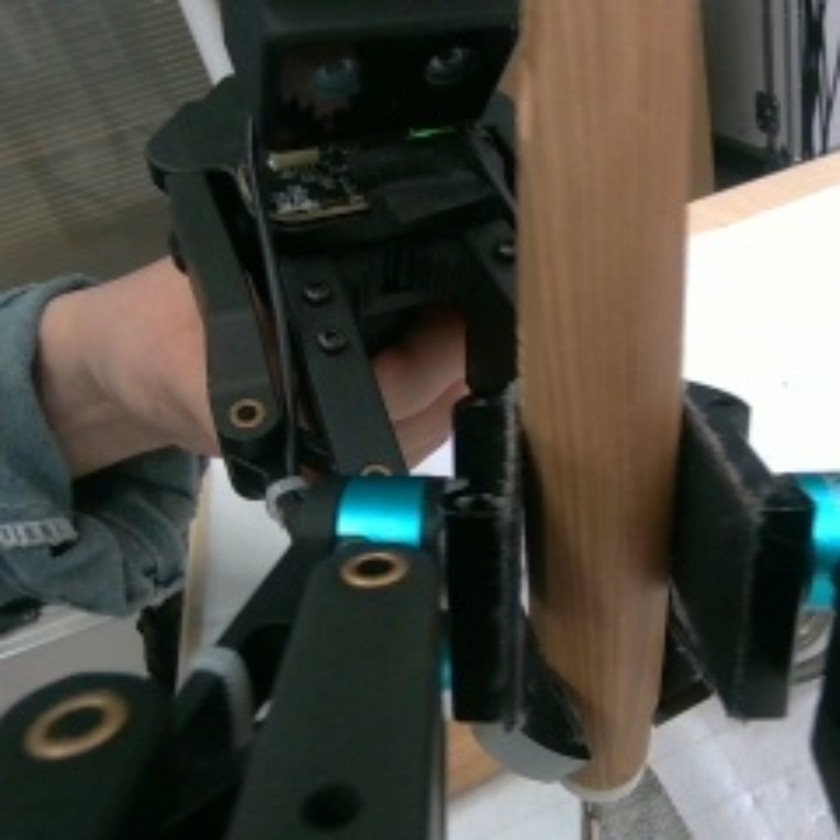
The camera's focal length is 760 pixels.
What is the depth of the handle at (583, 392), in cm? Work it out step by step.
Real span ≈ 1.8 cm
Edges: (523, 394), (680, 391)
Span in the image = √((680 − 523)² + (394 − 391)²) = 157 px
Depth = focal length × real span ÷ span in the image = 760 × 1.8 ÷ 157 = 8.7 cm
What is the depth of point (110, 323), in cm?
19.9
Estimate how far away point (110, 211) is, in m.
2.327
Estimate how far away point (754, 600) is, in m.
0.075
